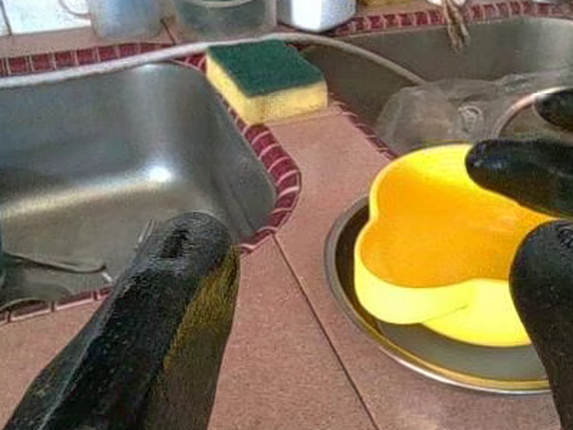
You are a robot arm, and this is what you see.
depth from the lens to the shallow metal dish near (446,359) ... 9.1 in.
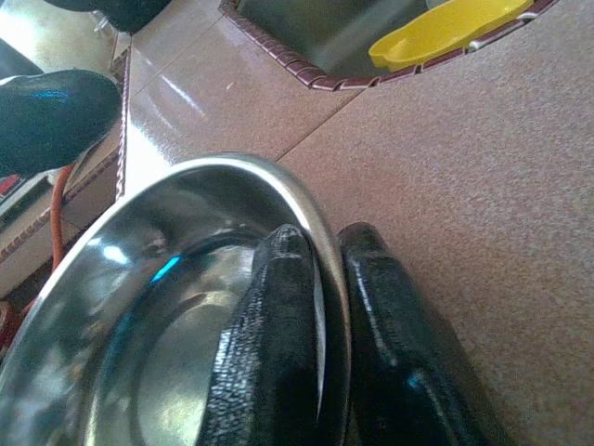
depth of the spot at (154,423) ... 5.4 in.
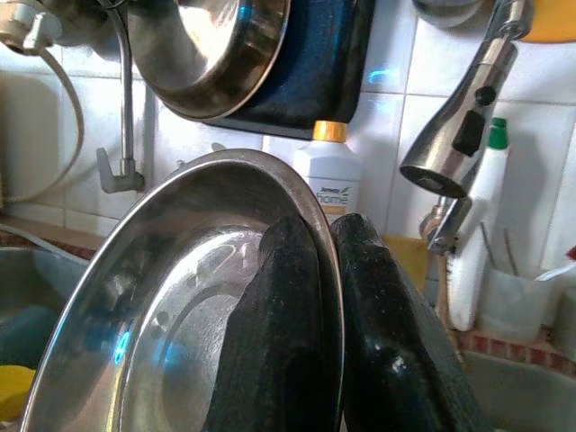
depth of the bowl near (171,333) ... 6.9 in.
